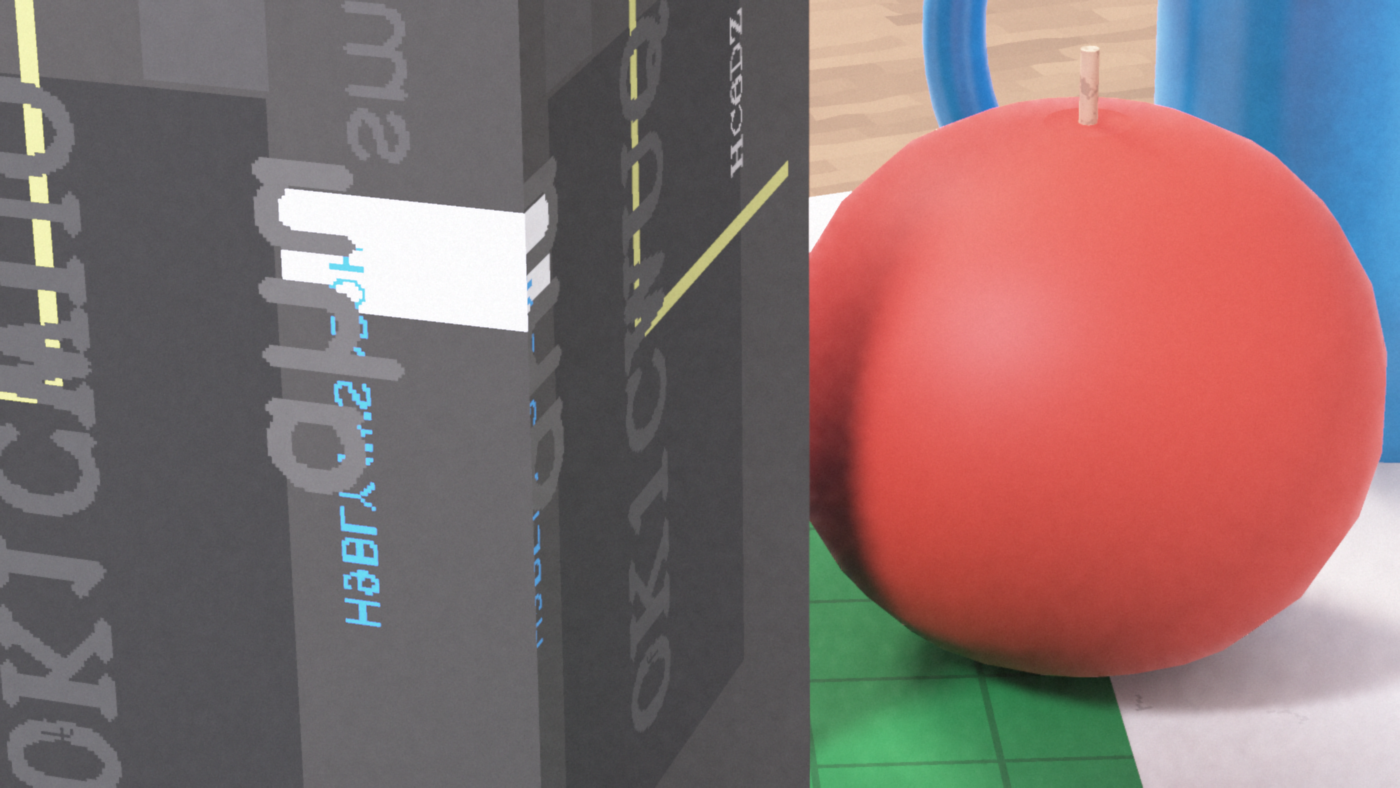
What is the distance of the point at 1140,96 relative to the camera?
2.79m

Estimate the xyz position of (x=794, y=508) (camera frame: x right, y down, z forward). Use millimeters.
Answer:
(8, 10, 356)

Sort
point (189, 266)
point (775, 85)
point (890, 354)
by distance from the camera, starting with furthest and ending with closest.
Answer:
point (890, 354) → point (775, 85) → point (189, 266)

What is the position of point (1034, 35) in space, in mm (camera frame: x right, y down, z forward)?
(239, -256, 2912)

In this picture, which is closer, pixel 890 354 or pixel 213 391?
pixel 213 391

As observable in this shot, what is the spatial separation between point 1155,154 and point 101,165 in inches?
10.33

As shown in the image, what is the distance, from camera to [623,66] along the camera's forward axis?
0.977ft

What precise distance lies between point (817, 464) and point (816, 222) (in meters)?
0.19

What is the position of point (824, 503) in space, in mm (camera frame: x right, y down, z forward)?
(16, 15, 540)

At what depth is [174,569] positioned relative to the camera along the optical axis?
0.30m

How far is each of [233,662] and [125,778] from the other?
15 millimetres

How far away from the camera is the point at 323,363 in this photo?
29.0 centimetres

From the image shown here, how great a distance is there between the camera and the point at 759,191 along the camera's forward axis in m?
0.34

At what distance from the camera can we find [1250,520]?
1.712ft

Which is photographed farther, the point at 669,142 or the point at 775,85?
the point at 775,85

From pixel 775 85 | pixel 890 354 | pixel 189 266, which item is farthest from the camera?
pixel 890 354

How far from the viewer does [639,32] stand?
0.30 meters

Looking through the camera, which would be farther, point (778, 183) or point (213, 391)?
point (778, 183)

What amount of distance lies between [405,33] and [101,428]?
4.1 cm

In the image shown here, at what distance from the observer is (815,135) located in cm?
271.8

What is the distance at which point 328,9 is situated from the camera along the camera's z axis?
279mm

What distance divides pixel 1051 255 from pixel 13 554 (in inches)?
9.27

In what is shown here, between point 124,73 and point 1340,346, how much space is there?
27.2 centimetres
